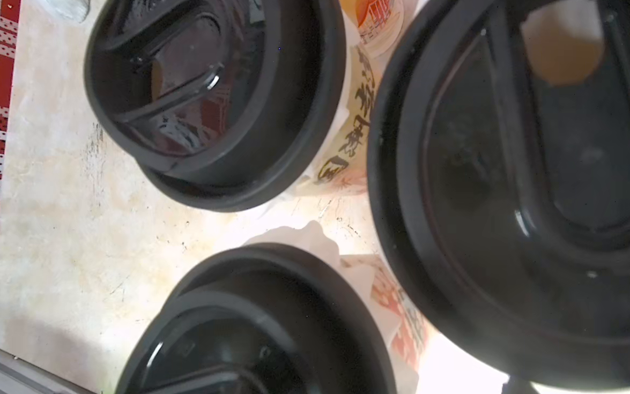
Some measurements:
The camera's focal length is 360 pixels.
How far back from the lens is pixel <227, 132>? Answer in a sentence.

From the viewpoint of this photo, pixel <227, 132> is 0.110 m away.

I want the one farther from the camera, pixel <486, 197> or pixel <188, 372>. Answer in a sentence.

Depth comparison of pixel <486, 197> and pixel <188, 372>: the farther is pixel <188, 372>.

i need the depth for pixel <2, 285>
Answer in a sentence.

In camera coordinates, pixel <2, 285> has a depth of 0.539 m.

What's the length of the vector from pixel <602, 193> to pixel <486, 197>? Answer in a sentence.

As the crow flies, pixel <602, 193> to pixel <486, 197> is 0.021 m.

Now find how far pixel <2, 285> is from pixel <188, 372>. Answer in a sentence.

The vector from pixel <188, 372> to pixel <2, 285> has a length of 0.564 m.

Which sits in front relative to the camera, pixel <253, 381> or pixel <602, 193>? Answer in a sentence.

Of pixel <253, 381> and pixel <602, 193>, the shallower in depth is pixel <602, 193>.

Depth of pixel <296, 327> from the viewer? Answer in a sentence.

The distance between the camera and pixel <296, 327> comes out to 0.092 m.

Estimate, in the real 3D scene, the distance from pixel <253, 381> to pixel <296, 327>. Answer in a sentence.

The distance of pixel <253, 381> from pixel <296, 327> is about 0.016 m.

